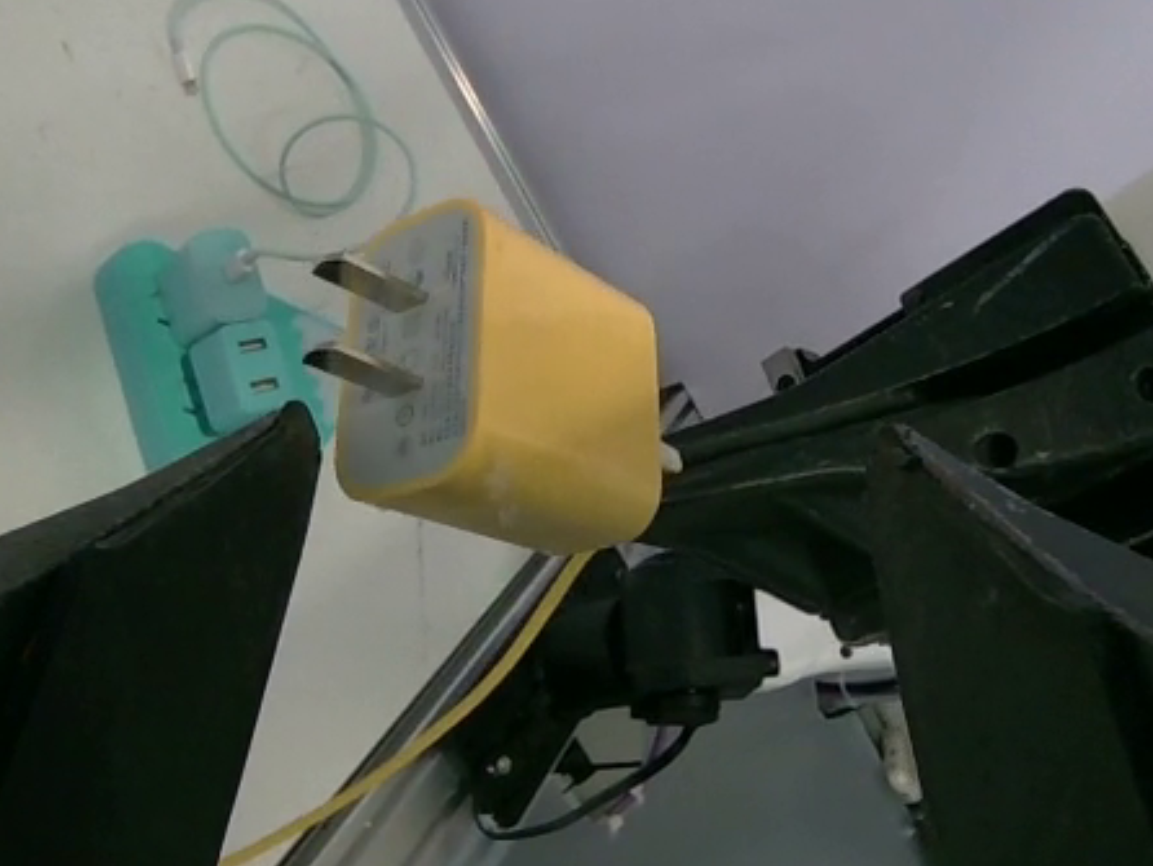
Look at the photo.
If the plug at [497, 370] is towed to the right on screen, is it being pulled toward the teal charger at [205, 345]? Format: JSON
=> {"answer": "no"}
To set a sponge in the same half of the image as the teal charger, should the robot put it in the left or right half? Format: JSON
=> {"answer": "left"}
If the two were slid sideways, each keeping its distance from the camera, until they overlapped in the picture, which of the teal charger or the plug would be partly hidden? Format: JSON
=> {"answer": "the teal charger"}
